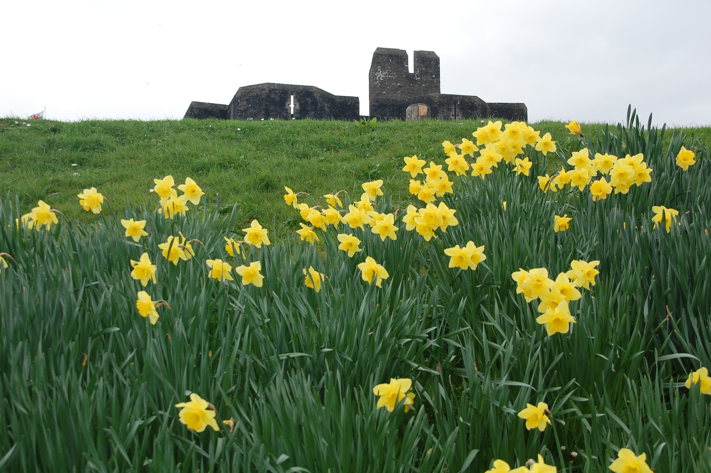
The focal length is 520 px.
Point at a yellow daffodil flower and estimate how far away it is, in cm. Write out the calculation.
Position in the image: (197, 414)
Endpoints: (178, 403), (218, 429)
Size in pixels = sqrt((218 - 178)^2 + (429 - 403)^2) = 48 px
Actual size ≈ 8.5 cm
Distance from the camera = focal length * actual size / size in pixels = 520 * 8.5 / 48 = 92.1 cm
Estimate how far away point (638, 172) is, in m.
1.181
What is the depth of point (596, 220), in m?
1.182
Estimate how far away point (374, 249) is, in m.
1.166
